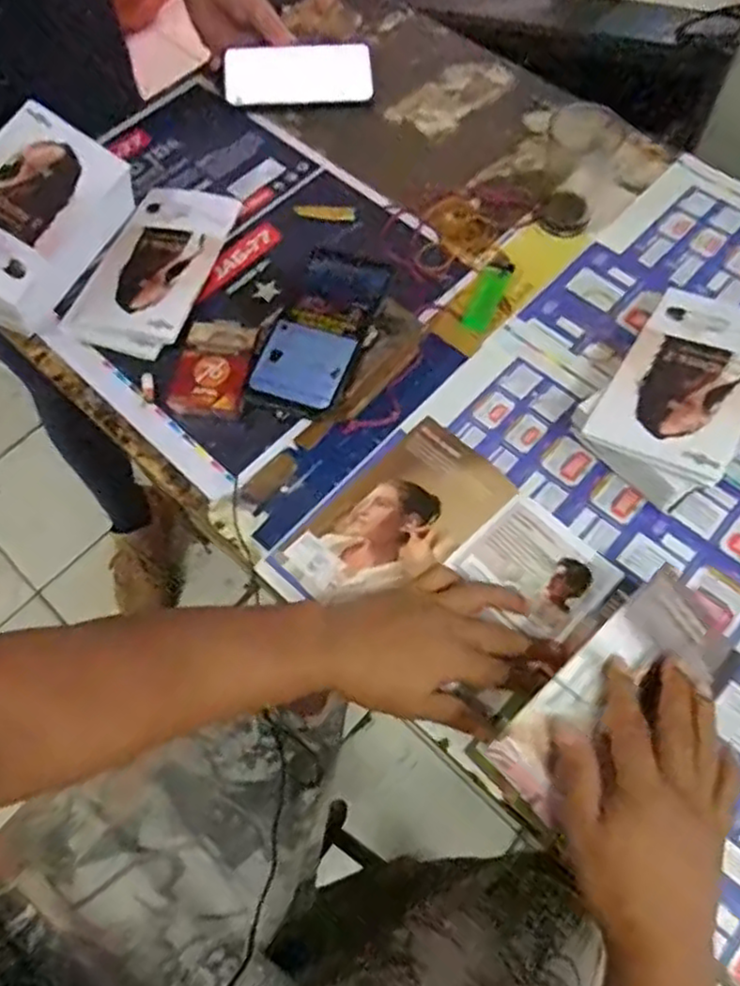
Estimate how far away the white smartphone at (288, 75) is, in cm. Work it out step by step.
Edges: (223, 77), (372, 72)
Actual size across the line of sight ≈ 16.1 cm
Apparent size = √((372 - 223)² + (77 - 72)²) = 149 px
Focal length ≈ 700 px
Distance from the camera = focal length · actual size / apparent size = 700 · 16.1 / 149 = 75.6 cm
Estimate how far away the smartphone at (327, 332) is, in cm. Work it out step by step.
Edges: (352, 254), (284, 409)
Actual size across the line of sight ≈ 13.8 cm
Apparent size = √((352 - 284)² + (409 - 254)²) = 169 px
Distance from the camera = focal length · actual size / apparent size = 700 · 13.8 / 169 = 57.2 cm
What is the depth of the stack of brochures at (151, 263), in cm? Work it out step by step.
Edges: (191, 190), (110, 351)
Actual size across the line of sight ≈ 17.0 cm
Apparent size = √((191 - 110)² + (351 - 190)²) = 180 px
Distance from the camera = focal length · actual size / apparent size = 700 · 17.0 / 180 = 66.1 cm
